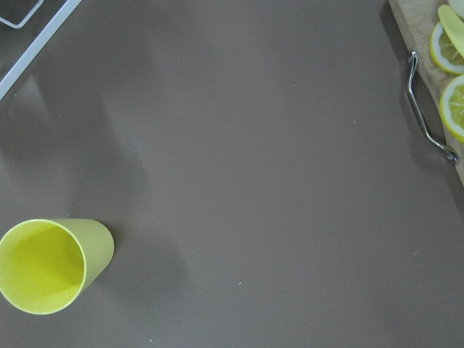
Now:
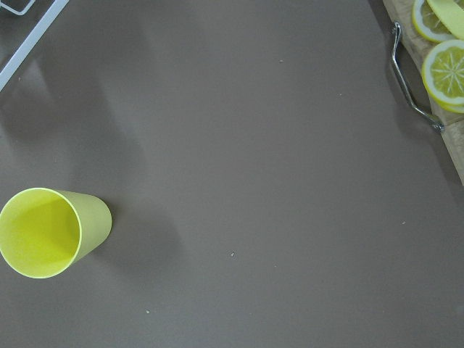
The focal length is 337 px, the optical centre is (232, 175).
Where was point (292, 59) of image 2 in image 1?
[305, 84]
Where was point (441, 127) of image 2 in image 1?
[456, 159]
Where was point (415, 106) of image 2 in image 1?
[430, 137]
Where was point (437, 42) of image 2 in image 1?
[455, 74]
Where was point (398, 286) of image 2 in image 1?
[406, 317]
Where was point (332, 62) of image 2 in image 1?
[346, 88]
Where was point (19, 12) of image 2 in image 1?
[16, 25]
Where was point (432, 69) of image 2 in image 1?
[450, 102]
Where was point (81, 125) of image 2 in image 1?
[82, 145]
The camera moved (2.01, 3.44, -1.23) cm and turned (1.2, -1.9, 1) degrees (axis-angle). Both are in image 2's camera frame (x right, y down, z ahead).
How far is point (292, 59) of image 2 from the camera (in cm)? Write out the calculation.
Same point in image 1: (305, 84)
Lens distortion: small
With the camera's turn undone = (305, 84) rotated by (-1.2, 1.9, -1) degrees = (315, 90)
Disparity in y = 90 - 59 = 31 px
Pixels from centre = 90 - 175 = -85 px
Depth = (focal length * move down - pixels from centre * move ahead) / disparity = (337 * 3.44 - (-85) * (-1.23)) / 31 = (1159.28 - 104.55) / 31 = 1054.73 / 31 = 34.0 cm
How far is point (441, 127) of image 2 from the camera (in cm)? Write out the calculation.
Same point in image 1: (456, 159)
Lens distortion: small
With the camera's turn undone = (456, 159) rotated by (-1.2, 1.9, -1) degrees = (472, 162)
Disparity in y = 162 - 127 = 35 px
Pixels from centre = 162 - 175 = -13 px
Depth = (focal length * move down - pixels from centre * move ahead) / disparity = (337 * 3.44 - (-13) * (-1.23)) / 35 = (1159.28 - 15.99) / 35 = 1143.29 / 35 = 32.7 cm
